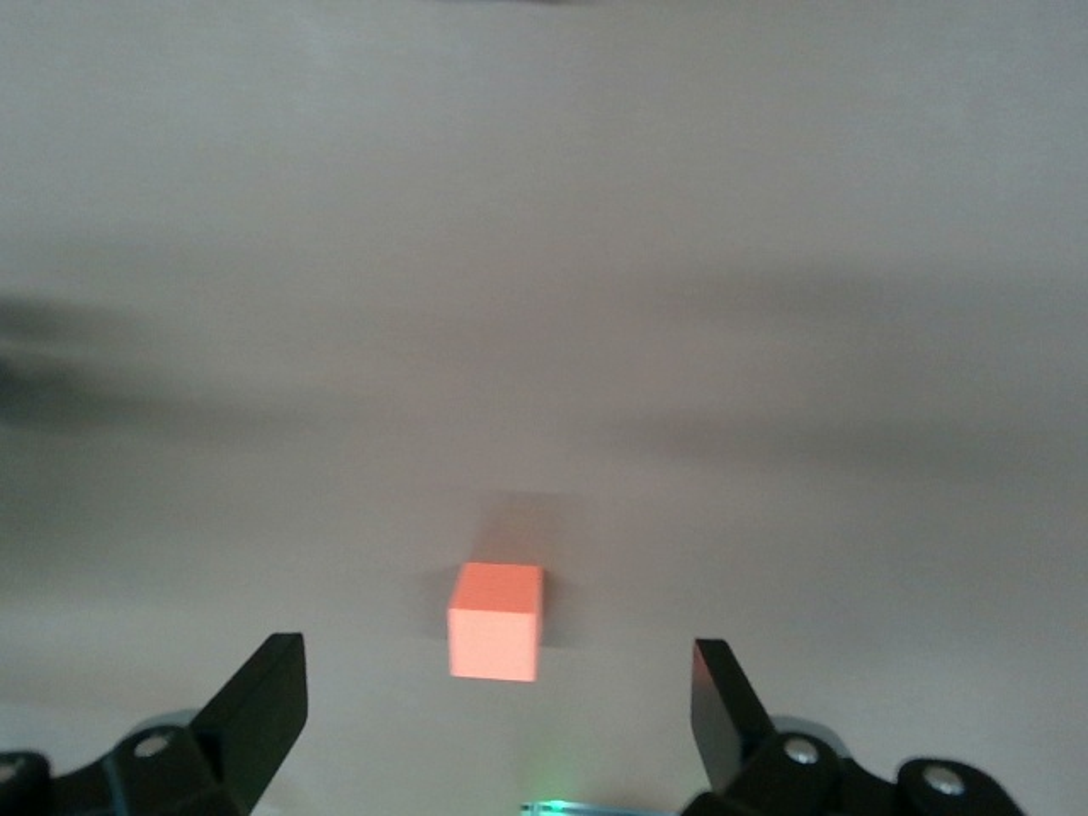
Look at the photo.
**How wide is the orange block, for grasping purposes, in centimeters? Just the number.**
6.8

